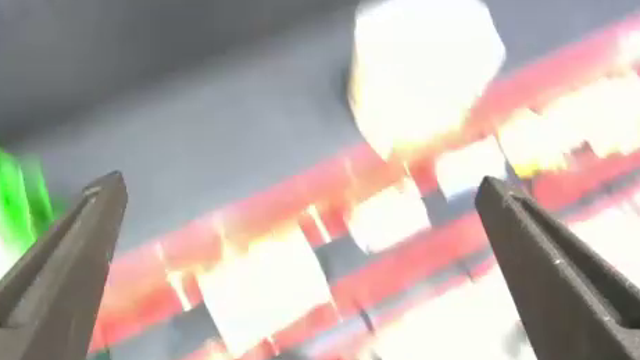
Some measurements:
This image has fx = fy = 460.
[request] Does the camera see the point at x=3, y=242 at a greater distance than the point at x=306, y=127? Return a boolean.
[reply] false
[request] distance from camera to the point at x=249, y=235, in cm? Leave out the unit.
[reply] 35.6
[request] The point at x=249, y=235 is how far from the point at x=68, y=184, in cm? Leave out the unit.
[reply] 15.9
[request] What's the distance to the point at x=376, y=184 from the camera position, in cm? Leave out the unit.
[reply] 38.4
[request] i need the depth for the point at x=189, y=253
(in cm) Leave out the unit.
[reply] 34.5
